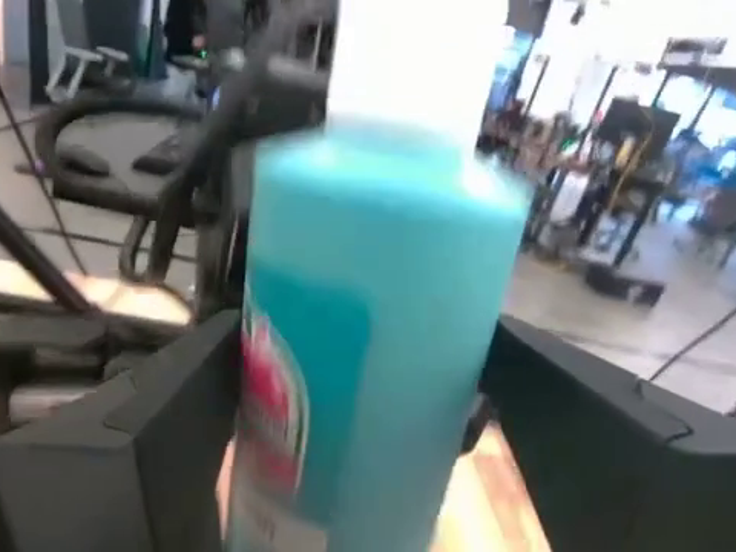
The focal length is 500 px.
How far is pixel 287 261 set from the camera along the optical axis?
7.9 cm

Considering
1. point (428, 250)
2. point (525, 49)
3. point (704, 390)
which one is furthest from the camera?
point (525, 49)

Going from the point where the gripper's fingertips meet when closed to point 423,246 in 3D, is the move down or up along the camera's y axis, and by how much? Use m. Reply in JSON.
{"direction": "up", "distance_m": 0.024}

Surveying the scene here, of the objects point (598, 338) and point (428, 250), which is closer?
point (428, 250)

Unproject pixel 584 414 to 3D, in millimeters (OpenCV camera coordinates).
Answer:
(31, 20, 74)

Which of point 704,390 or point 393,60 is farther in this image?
point 704,390

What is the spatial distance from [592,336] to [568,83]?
2.975 m

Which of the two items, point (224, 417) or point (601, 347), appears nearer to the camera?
point (224, 417)

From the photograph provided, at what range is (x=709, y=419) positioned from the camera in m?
0.066

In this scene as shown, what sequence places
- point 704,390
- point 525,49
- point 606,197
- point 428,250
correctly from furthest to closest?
point 525,49 > point 606,197 > point 704,390 > point 428,250

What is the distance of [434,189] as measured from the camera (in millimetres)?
74

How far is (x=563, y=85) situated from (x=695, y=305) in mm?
2407

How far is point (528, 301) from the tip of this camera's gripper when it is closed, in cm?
362.6

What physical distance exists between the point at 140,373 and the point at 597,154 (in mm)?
4905

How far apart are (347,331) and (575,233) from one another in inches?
195.10

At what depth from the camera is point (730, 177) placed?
15.970ft

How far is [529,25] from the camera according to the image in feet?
16.628

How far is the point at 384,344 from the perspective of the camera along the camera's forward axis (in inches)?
3.17

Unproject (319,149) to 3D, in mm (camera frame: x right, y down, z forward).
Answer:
(-8, -21, 82)

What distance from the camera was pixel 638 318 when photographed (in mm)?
3814

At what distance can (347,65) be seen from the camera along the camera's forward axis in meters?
0.084

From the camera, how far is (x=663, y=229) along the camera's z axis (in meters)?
5.352

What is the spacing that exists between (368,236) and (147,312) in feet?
2.141

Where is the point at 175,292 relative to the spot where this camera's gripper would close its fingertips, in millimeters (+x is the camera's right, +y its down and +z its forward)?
(-288, 5, 605)

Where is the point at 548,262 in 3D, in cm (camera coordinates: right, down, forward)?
(155.5, -11.3, 445.9)

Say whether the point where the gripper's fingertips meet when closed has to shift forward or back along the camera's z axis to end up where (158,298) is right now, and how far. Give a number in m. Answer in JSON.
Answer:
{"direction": "forward", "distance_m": 0.576}

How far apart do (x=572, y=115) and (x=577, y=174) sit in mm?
862
